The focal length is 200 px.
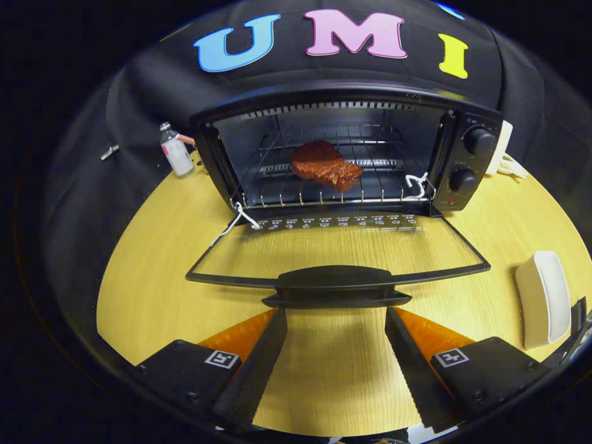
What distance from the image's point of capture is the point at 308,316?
0.198 m

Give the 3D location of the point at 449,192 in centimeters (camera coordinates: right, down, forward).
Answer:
(19.3, -4.7, 20.1)

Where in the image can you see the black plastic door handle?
(335, 284)

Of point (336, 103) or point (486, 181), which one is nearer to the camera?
point (336, 103)

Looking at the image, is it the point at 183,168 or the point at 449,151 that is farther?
the point at 183,168

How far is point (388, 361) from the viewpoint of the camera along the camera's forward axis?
13.9 centimetres

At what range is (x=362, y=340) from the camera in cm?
16.4

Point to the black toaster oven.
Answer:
[353, 148]

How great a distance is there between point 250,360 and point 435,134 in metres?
0.273

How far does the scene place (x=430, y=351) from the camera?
63 mm

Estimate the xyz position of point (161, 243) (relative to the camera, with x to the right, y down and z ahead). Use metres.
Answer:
(-0.278, 0.044, 0.343)

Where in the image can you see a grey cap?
(165, 127)

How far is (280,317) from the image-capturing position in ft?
0.438

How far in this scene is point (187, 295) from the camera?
24.8 centimetres

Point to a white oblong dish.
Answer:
(545, 298)

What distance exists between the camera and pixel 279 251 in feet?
0.884

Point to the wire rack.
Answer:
[328,185]

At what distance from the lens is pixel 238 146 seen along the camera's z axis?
0.753 feet

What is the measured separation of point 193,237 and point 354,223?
0.896 feet

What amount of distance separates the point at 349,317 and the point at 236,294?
0.464ft

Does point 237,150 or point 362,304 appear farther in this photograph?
point 237,150
